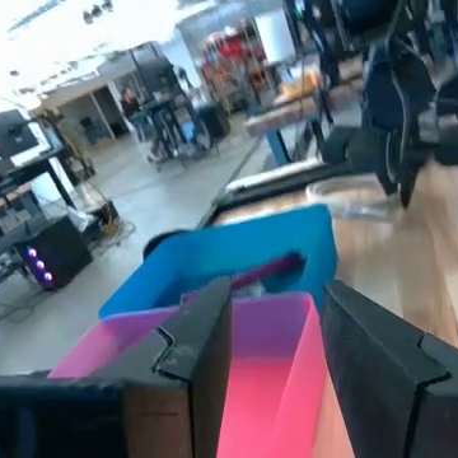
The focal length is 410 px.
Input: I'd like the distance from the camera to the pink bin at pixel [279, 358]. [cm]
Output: 38.0
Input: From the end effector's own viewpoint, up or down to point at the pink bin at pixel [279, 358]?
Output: down
